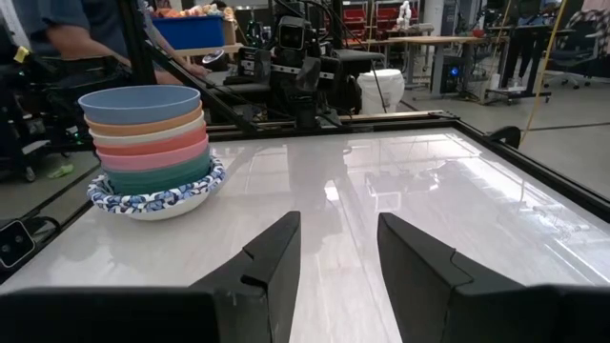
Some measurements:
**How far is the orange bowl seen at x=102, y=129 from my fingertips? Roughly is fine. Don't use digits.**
Thirty-eight centimetres

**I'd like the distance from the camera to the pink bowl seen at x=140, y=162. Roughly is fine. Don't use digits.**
Thirty-nine centimetres

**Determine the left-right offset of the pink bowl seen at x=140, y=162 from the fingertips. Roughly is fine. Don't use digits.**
Left twenty-three centimetres

